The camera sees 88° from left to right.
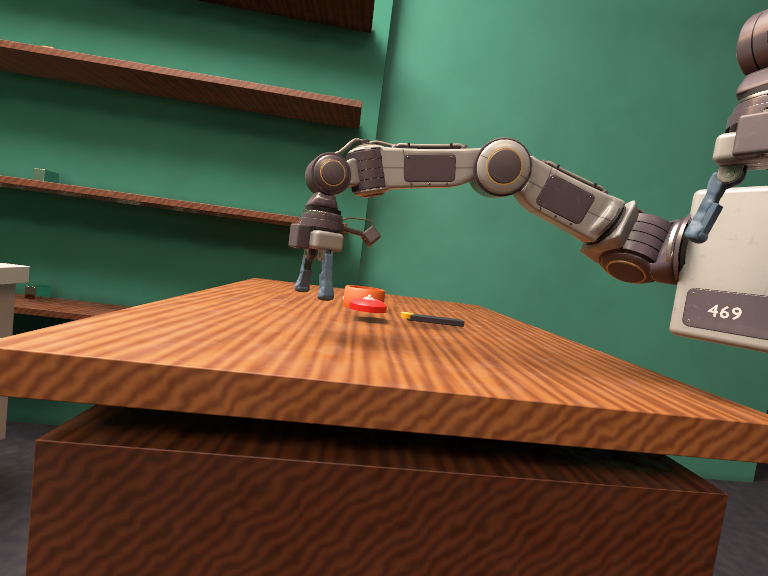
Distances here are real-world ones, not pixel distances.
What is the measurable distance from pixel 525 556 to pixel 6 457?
6.175 feet

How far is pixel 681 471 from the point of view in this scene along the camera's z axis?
576 mm

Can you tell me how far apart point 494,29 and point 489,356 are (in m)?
1.739

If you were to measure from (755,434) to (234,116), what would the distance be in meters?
1.830

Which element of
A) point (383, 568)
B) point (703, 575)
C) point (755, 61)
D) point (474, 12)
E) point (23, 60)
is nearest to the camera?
point (755, 61)

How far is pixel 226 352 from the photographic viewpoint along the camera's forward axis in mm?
485

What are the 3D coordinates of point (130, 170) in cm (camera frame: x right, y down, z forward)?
(-104.5, -48.4, 164.7)

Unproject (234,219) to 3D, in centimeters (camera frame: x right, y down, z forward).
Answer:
(-63.6, -29.1, 170.0)

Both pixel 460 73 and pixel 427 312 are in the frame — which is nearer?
pixel 427 312

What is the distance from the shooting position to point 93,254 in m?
1.660

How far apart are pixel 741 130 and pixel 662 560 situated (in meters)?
0.528

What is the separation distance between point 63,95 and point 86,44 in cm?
22.3

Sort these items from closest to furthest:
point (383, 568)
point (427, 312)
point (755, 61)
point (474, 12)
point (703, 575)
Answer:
point (755, 61), point (383, 568), point (703, 575), point (427, 312), point (474, 12)

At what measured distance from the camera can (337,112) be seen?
1.549 m

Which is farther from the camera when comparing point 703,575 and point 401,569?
point 703,575

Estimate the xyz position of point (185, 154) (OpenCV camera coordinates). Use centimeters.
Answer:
(-82.5, -55.5, 166.2)

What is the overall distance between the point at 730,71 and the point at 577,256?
115.0cm

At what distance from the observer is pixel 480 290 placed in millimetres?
1890

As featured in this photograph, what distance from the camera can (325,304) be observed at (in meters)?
1.060

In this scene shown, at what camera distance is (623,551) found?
518mm

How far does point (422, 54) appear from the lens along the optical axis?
5.840 feet

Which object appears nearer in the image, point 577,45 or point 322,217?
point 322,217

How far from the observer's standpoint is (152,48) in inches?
63.71
